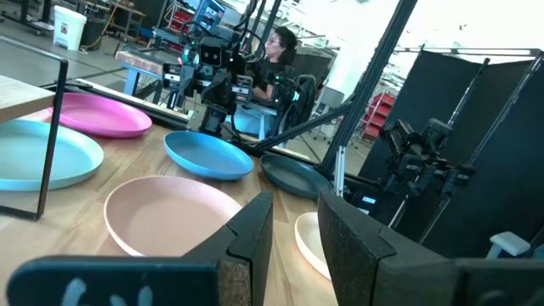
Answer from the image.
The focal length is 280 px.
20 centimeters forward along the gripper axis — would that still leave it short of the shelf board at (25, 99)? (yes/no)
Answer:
No
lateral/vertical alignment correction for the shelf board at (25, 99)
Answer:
Left 21.5 centimeters, up 2.2 centimeters
